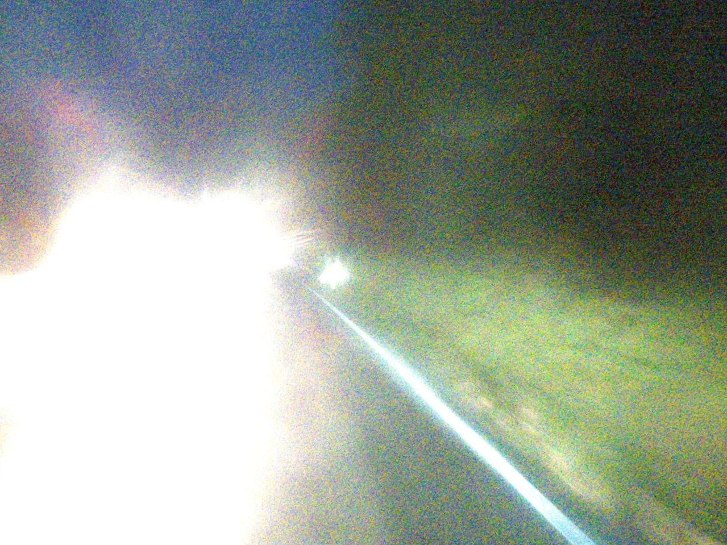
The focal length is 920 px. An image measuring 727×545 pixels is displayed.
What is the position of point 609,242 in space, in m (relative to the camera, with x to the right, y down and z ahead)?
(3.95, -0.46, 15.08)

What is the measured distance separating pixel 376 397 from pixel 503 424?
5.81 ft

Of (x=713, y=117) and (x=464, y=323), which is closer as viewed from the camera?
(x=713, y=117)

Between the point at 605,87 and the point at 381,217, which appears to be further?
the point at 381,217

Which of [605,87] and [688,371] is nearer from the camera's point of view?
[688,371]

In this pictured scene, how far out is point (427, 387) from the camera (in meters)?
10.3

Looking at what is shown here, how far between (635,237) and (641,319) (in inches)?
119

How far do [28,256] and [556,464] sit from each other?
23.5 meters

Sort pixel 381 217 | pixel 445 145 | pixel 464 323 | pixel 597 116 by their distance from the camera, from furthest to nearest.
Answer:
1. pixel 381 217
2. pixel 445 145
3. pixel 597 116
4. pixel 464 323

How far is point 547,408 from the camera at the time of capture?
8.60 metres

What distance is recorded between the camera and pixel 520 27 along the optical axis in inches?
759

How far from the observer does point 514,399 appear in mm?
9691

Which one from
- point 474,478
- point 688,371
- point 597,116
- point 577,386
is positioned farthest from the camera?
point 597,116

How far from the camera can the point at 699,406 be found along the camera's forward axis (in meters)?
7.84

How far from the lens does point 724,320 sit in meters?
9.61

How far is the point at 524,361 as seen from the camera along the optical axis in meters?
12.2

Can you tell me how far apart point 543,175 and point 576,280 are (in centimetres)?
438

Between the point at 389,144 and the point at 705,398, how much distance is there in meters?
44.5

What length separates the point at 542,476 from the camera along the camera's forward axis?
648cm

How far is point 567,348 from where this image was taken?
38.1 ft

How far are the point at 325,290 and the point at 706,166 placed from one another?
763 inches

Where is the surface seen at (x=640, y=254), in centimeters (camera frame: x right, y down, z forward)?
(388, -24, 1321)

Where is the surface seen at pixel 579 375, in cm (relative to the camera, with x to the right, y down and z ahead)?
(235, 107, 1023)
